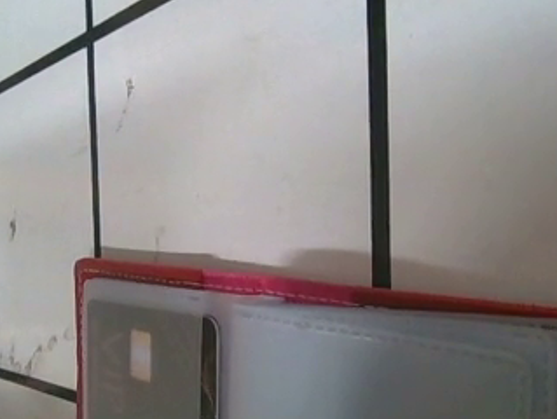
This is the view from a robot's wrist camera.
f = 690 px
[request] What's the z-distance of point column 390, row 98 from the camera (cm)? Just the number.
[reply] 11.2
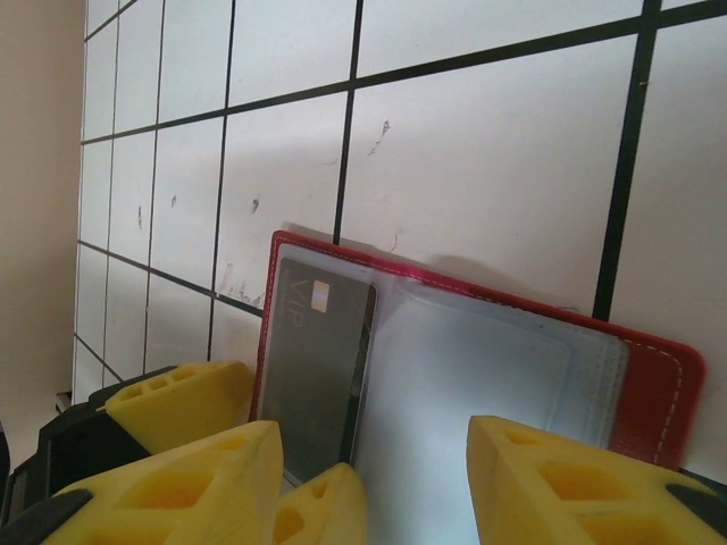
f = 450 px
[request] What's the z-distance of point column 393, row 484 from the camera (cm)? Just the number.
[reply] 14.9
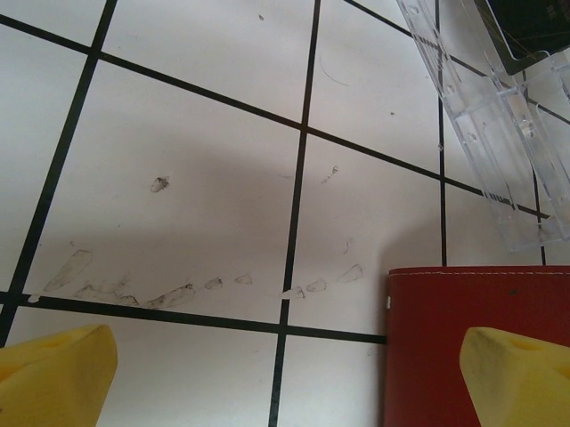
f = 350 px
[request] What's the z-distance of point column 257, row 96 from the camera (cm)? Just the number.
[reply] 17.5
